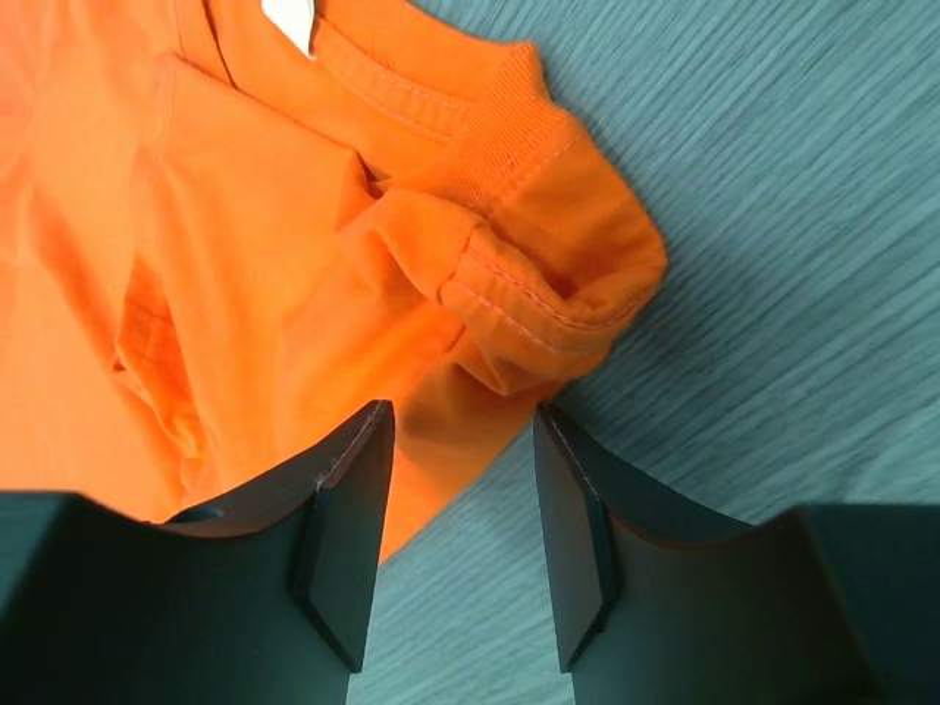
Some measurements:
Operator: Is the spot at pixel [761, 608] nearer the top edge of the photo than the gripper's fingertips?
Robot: No.
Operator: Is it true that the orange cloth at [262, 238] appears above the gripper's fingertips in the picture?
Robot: Yes.
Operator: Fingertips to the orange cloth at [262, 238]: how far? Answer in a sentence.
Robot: Measured from the fingertips, the orange cloth at [262, 238] is 0.105 m away.
